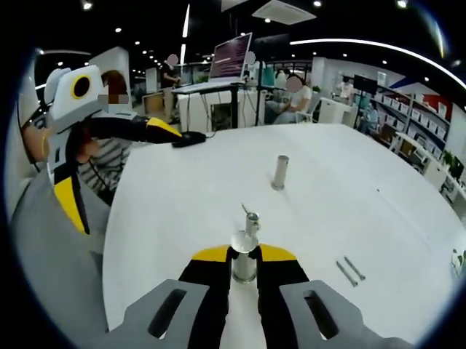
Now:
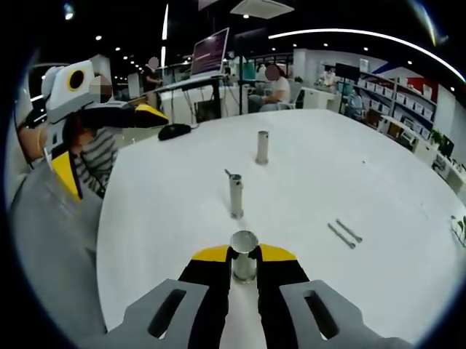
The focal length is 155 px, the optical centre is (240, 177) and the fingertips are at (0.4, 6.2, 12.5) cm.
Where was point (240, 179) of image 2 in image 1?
[257, 220]
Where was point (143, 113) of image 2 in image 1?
[155, 129]
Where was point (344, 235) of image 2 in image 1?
[350, 274]
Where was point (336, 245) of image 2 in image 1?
[341, 281]
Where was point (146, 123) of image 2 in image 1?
[158, 139]
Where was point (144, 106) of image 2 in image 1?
[156, 120]
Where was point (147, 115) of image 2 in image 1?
[159, 131]
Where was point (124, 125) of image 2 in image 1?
[135, 138]
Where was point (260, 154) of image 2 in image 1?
[277, 179]
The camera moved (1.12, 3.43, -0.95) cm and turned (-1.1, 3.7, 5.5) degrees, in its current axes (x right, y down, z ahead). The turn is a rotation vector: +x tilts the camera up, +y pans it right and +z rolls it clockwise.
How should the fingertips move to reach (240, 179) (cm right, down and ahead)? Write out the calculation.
Match in image 1: (257, 220)
Lens distortion: small
Corrected for the turn = (257, 220) rotated by (1.1, -3.7, -5.5) degrees = (251, 215)
Shift in y = 215 - 179 = 36 px
Pixels from centre = 215 - 177 = 38 px
Depth = (focal length * move down - pixels from centre * move ahead) / shift = (155 * 3.43 - 38 * (-0.95)) / 36 = (531.65 - (-36.1)) / 36 = 567.75 / 36 = 15.8 cm
Right of the camera = (x - centre x) * depth / focal length = (240 - 240) * 15.8 / 155 = 0.0 cm
Down from the camera = (y - centre y) * depth / focal length = (179 - 177) * 15.8 / 155 = 0.2 cm
From the fingertips = (right, down, depth) - fingertips = (0.0, 0.2, 15.8) - (0.4, 6.2, 12.5) = (-0.4, -6.0, 3.3) cm
Between the fingers? no
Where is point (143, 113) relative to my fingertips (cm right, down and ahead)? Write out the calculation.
Match in image 1: (155, 129)
Lens distortion: too large to triangulate
Estimated depth: about 14.6 cm
Right of the camera: about -11.5 cm
Down from the camera: about -7.6 cm
From the fingertips = (right, down, depth) - fingertips = (-11.5, -7.6, 14.6) - (0.4, 6.2, 12.5) = (-11.9, -13.8, 2.1) cm
Between the fingers? no
